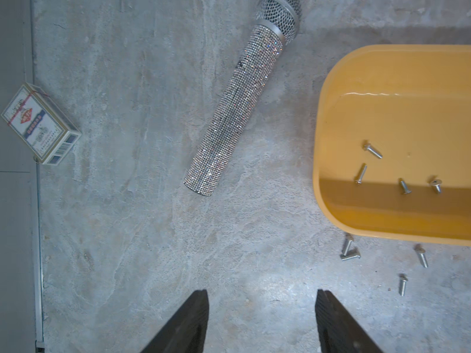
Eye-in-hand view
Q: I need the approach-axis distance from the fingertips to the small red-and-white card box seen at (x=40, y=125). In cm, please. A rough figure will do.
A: about 20cm
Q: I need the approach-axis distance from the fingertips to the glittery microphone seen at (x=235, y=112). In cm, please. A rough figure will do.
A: about 16cm
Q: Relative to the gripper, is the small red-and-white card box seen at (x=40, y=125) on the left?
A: yes
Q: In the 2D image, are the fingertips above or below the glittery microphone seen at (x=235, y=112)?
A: below
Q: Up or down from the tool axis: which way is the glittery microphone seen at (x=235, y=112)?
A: up
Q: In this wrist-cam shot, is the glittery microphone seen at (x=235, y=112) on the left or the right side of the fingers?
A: left
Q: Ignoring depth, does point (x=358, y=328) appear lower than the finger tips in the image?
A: yes
